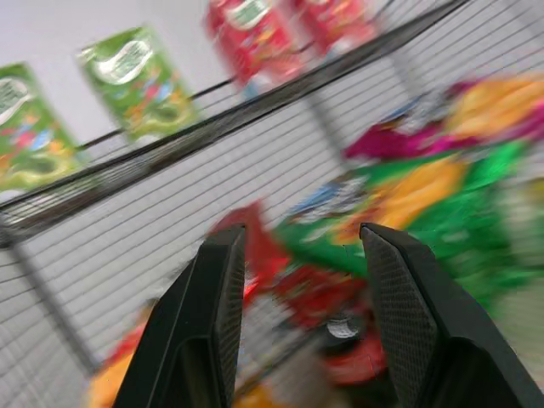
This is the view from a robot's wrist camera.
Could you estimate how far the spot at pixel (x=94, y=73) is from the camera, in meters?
0.295 m
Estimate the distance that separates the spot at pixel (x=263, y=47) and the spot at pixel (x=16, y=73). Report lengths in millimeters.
224 mm
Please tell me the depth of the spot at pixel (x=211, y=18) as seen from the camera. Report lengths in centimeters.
35.6 cm
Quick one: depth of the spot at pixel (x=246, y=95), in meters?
0.373 m
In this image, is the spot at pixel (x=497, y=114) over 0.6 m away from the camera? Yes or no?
No
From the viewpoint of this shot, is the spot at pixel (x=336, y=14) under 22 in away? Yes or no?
Yes
